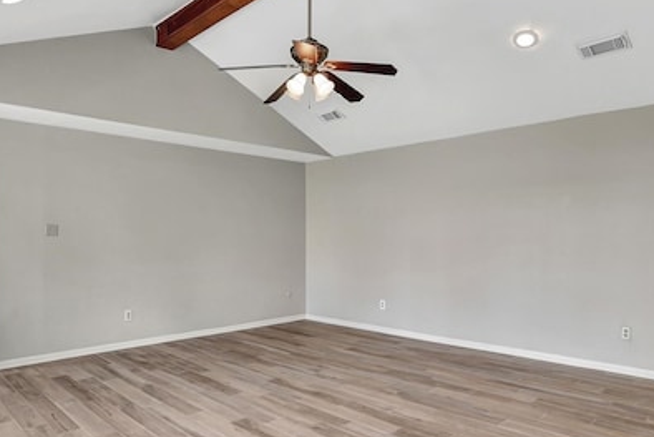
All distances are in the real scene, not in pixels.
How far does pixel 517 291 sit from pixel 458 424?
234 cm

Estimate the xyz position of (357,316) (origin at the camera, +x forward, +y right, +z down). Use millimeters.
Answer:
(6908, 455, 1443)

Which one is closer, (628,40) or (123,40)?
(628,40)

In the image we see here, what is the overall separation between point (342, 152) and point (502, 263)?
283 cm

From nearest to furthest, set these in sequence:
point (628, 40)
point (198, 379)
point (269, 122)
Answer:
point (628, 40) → point (198, 379) → point (269, 122)

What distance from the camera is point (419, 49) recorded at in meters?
4.48

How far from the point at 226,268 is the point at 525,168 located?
13.4 ft

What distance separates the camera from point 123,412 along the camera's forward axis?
142 inches

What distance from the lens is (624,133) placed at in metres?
4.60

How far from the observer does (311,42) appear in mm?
3385

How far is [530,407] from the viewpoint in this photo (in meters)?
3.66

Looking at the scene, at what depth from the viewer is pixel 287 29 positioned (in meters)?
4.63

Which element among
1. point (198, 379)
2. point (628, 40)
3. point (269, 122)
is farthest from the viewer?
point (269, 122)

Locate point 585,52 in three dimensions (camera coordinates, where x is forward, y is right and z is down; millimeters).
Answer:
(3982, 2165, -1386)

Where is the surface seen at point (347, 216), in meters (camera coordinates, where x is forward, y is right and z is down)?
(7.07, 0.31, -0.02)

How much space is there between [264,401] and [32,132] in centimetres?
374

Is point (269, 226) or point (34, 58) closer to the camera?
point (34, 58)

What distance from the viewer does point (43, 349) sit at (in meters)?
5.04

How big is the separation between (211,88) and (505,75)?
10.9 ft

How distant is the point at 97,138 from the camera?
551 centimetres

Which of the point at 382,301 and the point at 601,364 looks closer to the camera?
the point at 601,364

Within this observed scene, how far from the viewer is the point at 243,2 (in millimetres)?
4098

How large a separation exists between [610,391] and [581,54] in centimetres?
289
